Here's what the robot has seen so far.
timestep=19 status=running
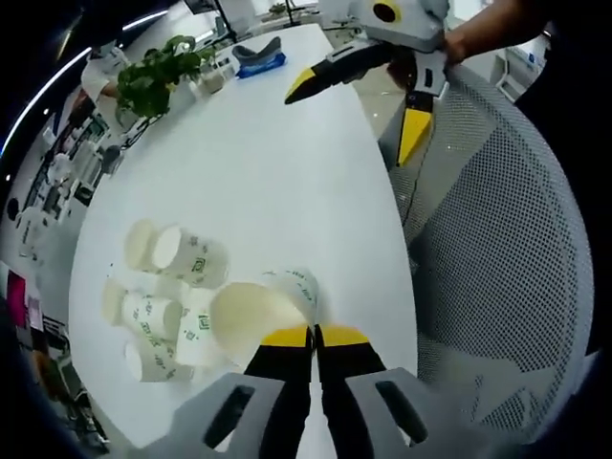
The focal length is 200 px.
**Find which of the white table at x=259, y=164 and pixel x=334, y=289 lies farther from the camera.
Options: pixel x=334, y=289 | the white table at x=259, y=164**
the white table at x=259, y=164

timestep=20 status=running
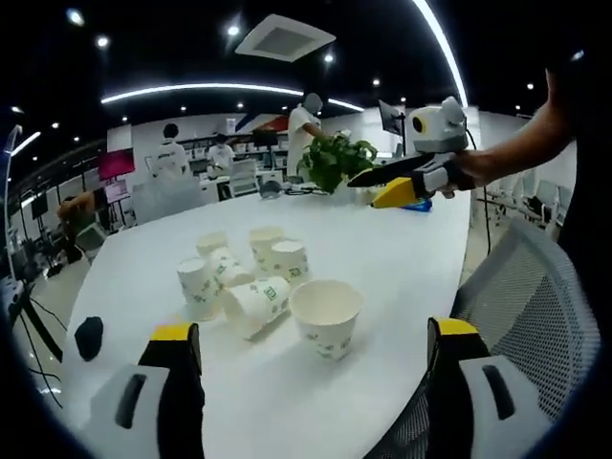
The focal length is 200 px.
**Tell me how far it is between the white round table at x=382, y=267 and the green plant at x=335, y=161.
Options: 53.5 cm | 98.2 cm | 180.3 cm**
53.5 cm

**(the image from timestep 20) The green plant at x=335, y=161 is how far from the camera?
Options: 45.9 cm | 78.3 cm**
78.3 cm

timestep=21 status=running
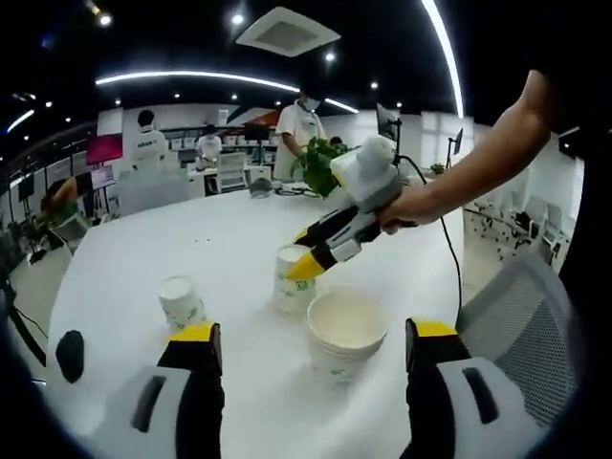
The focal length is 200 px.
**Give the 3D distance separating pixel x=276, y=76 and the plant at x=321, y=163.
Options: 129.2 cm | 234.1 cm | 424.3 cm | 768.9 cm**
424.3 cm

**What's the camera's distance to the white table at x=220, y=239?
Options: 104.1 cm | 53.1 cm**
53.1 cm

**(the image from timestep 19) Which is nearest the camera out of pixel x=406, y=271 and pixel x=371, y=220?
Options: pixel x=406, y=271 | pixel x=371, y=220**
pixel x=406, y=271

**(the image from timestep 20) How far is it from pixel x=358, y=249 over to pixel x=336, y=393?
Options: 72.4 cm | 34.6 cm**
34.6 cm

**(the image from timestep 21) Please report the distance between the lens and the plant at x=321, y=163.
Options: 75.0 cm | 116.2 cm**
75.0 cm

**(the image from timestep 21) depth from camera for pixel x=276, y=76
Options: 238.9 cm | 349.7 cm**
349.7 cm

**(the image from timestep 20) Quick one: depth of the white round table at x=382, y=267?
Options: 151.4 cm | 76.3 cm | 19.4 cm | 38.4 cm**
38.4 cm

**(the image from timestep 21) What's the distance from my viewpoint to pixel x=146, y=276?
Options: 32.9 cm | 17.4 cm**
32.9 cm

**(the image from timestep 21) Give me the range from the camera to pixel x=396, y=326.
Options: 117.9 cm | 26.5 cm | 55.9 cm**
26.5 cm

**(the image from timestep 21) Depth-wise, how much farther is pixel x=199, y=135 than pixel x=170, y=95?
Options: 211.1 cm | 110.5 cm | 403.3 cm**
110.5 cm

